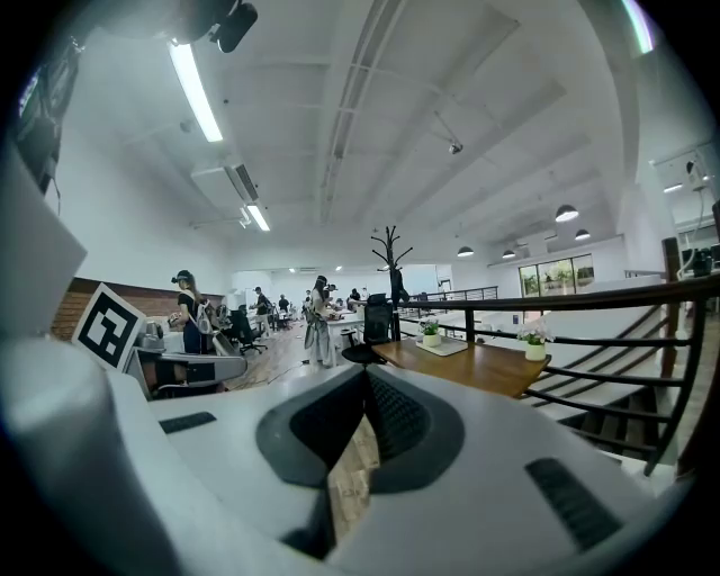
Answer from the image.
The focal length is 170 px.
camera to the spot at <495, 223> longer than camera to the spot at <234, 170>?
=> Yes.
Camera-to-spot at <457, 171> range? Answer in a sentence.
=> Relative to the camera, the spot at <457, 171> sits at a depth of 298 cm.
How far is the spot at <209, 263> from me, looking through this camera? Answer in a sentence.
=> The range from the camera to the spot at <209, 263> is 356 cm.
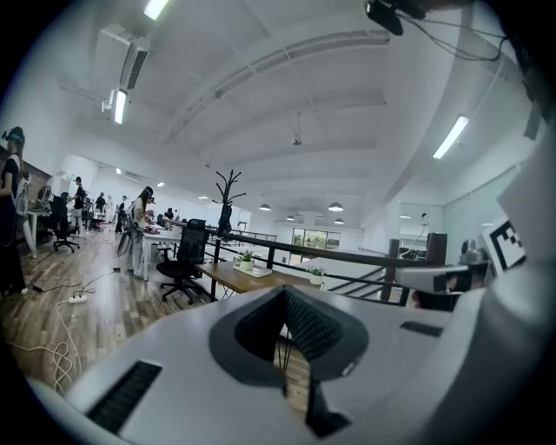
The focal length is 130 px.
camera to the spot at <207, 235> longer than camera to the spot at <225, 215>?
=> Yes.
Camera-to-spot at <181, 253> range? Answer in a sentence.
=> Relative to the camera, the spot at <181, 253> sits at a depth of 176 cm.
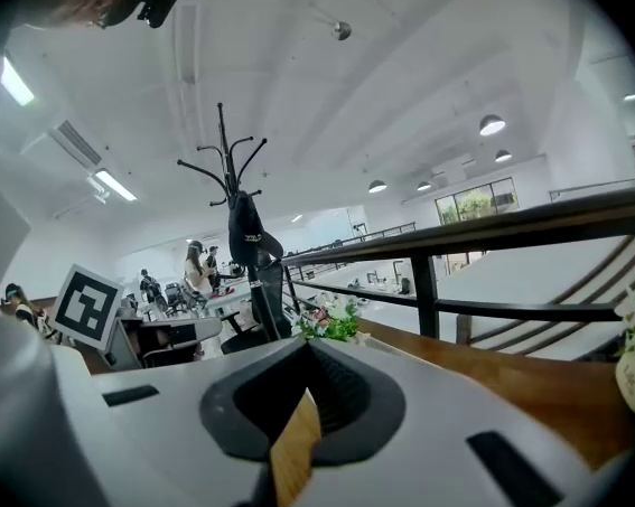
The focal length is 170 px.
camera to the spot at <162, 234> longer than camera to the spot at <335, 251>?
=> Yes.
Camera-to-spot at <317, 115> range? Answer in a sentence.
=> Relative to the camera, the spot at <317, 115> sits at a depth of 288 cm.
